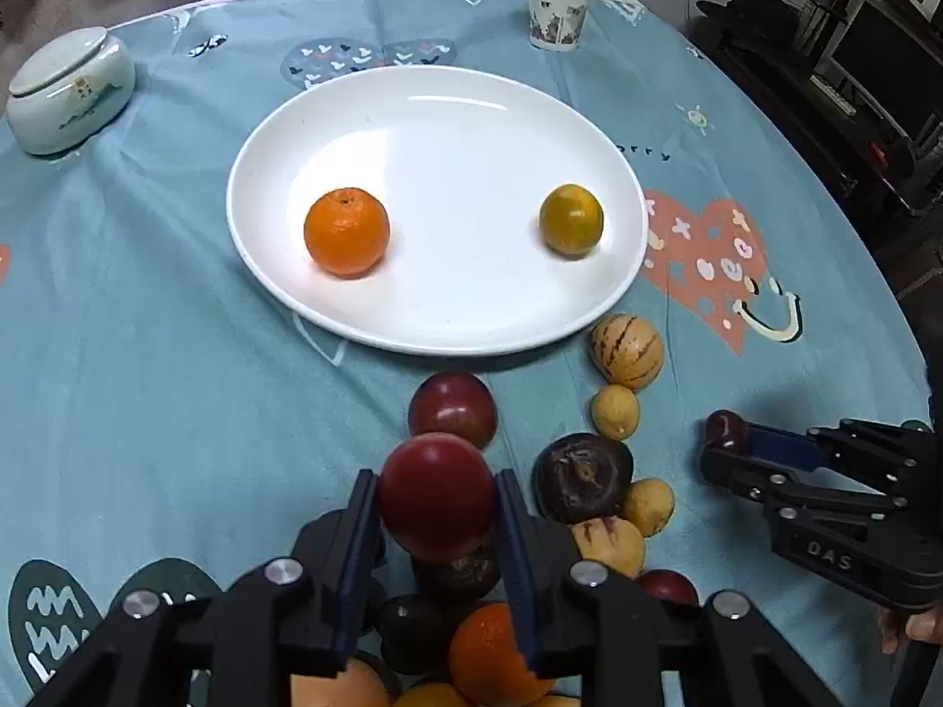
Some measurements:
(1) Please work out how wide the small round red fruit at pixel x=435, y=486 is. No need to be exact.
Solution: The physical width of the small round red fruit at pixel x=435, y=486 comes out to 1 in.
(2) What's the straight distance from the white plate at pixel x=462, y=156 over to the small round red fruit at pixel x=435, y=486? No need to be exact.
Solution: The segment joining the white plate at pixel x=462, y=156 and the small round red fruit at pixel x=435, y=486 has a length of 10 in.
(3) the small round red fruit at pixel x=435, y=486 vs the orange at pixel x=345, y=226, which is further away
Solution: Of the two, the small round red fruit at pixel x=435, y=486 and the orange at pixel x=345, y=226, the farther is the orange.
